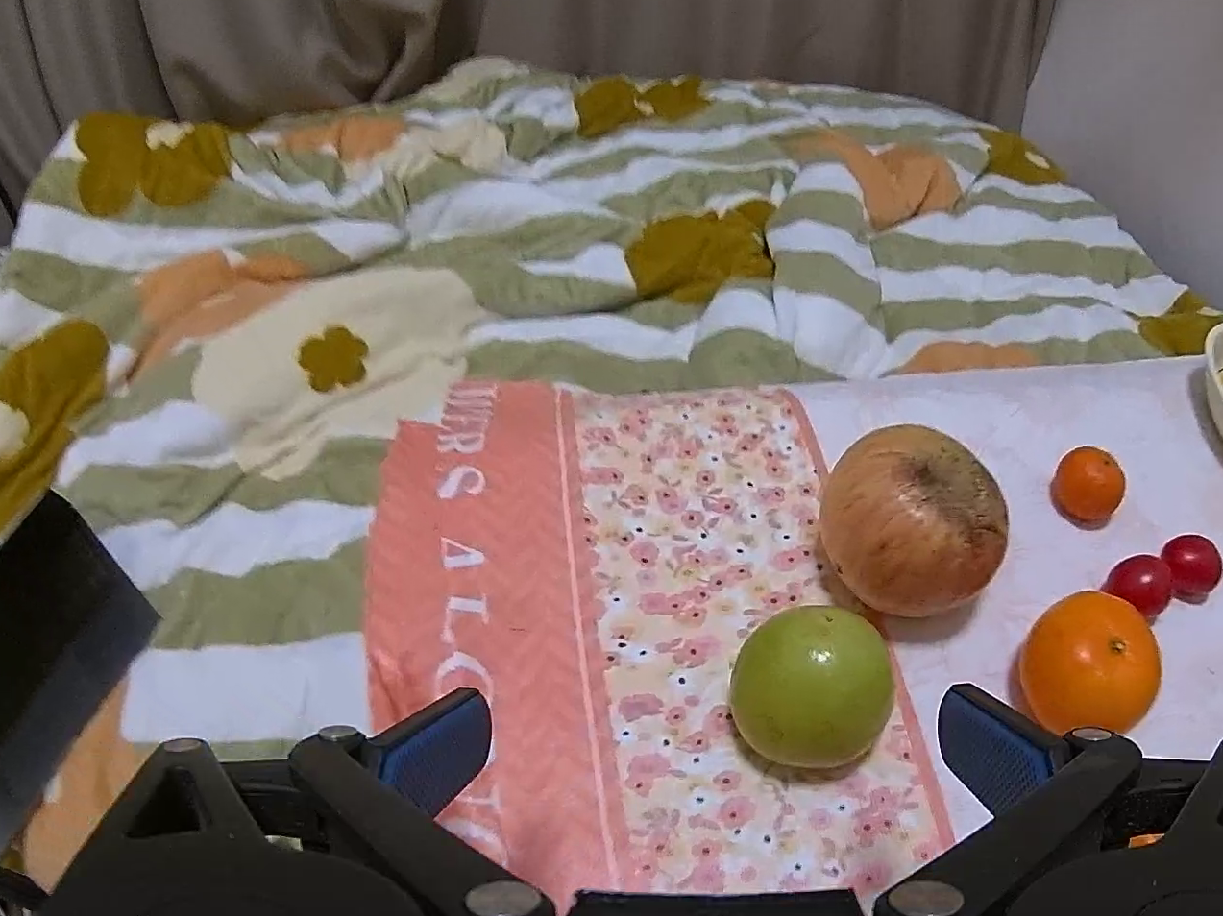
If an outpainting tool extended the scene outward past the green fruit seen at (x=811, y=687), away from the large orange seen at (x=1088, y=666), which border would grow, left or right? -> Left.
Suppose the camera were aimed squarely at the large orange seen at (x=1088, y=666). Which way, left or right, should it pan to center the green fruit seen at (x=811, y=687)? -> Left.
